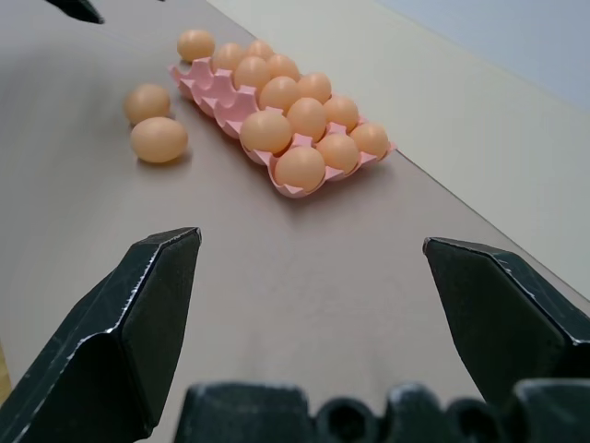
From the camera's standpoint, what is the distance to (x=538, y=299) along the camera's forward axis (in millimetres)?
63

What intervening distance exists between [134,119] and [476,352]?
33.7 cm

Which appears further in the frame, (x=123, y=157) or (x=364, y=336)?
(x=123, y=157)

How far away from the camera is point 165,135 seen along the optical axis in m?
0.303

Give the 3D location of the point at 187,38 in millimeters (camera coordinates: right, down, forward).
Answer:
(-124, -220, 439)

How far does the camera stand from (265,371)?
207 millimetres

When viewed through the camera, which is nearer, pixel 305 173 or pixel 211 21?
pixel 305 173

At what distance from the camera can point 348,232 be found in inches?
11.62

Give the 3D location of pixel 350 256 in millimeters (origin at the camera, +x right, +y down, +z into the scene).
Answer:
(46, 28, 277)

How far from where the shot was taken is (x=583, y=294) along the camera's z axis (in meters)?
0.287

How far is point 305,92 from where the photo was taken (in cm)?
38.1

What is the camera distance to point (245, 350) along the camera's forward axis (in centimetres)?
21.4

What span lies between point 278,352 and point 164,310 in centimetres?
15.7

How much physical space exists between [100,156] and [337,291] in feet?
0.764

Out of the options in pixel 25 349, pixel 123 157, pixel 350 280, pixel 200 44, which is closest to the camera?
pixel 25 349

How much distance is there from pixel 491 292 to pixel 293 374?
15.9cm

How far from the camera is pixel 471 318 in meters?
0.080

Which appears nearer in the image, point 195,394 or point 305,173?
point 195,394

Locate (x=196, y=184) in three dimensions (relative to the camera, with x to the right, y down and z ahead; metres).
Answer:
(-0.079, -0.030, 0.309)

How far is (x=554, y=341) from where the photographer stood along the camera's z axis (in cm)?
5.9

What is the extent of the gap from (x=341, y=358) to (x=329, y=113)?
23.2 cm

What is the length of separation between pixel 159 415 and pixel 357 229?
24.6 cm

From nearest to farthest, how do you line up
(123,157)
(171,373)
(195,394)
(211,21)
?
(195,394)
(171,373)
(123,157)
(211,21)
